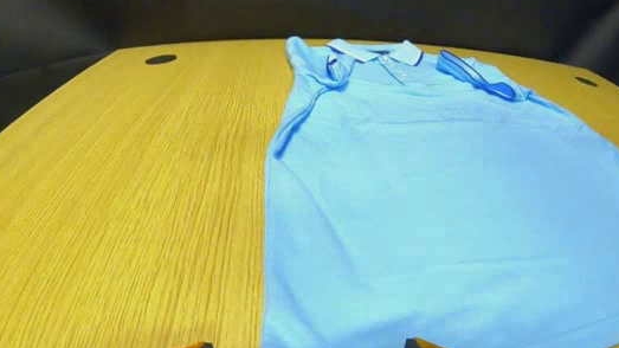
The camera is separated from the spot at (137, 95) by 453 millimetres.
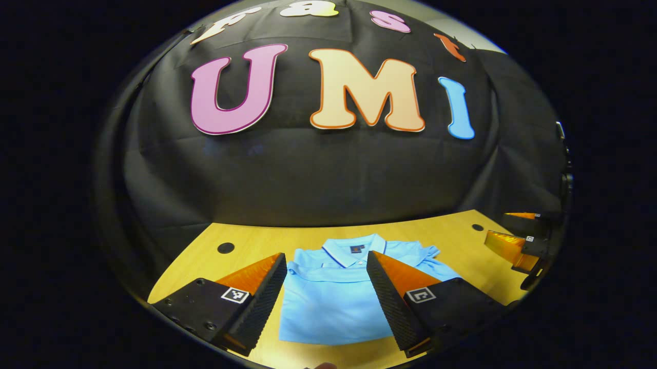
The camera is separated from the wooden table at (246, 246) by 385 millimetres.
